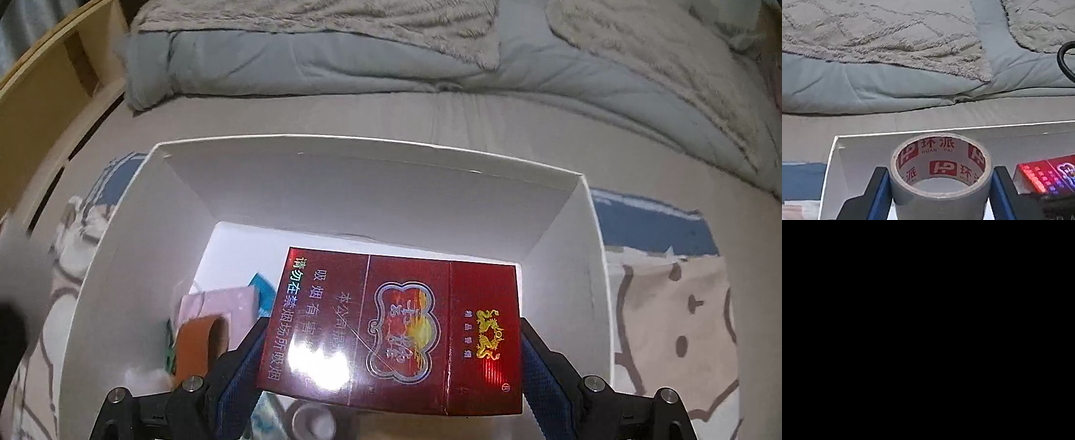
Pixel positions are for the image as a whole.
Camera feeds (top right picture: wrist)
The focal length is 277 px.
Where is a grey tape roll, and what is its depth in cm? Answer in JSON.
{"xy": [941, 204], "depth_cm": 9.9}
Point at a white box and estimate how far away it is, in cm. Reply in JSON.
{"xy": [851, 156], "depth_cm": 27.5}
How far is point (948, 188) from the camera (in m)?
0.138
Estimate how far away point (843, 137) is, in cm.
26.2
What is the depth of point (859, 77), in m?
0.557
